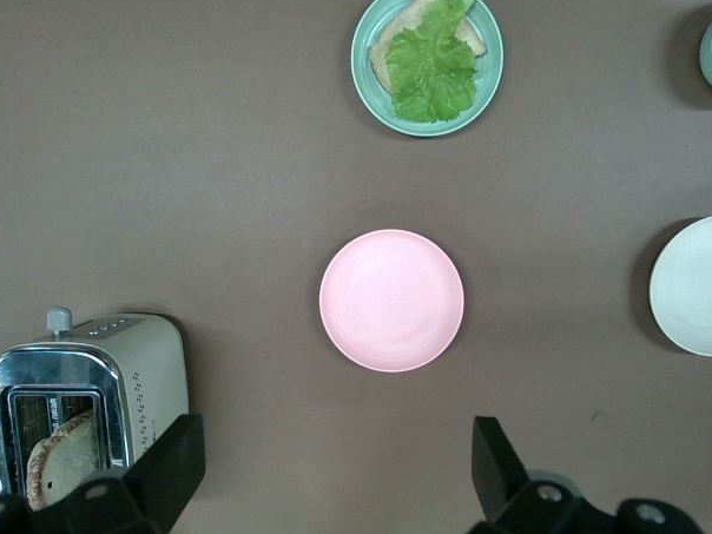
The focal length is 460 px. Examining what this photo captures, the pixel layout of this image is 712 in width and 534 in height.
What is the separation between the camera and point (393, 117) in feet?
2.012

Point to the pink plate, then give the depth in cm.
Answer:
(391, 300), 64.6 cm

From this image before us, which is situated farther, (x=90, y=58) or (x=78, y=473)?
(x=90, y=58)

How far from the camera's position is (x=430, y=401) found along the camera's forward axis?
2.184 feet

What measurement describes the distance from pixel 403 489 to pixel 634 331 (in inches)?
16.17

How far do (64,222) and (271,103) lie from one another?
1.122 ft

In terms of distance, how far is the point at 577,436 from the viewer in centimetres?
66.2

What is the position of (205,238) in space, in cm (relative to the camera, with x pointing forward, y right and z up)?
(65.3, -21.3, 4.0)

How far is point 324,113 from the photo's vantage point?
63.1 centimetres

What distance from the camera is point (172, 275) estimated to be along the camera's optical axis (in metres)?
0.659

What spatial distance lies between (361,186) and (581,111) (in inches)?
12.60

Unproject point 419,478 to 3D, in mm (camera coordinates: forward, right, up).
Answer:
(677, 95, -316)

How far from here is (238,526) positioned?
2.275ft

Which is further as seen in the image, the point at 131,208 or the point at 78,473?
the point at 131,208

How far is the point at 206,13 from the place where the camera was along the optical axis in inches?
24.55

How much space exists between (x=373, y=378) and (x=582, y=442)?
0.326 meters

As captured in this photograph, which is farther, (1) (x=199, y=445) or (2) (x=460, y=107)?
(2) (x=460, y=107)

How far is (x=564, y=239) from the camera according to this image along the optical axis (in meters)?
0.636
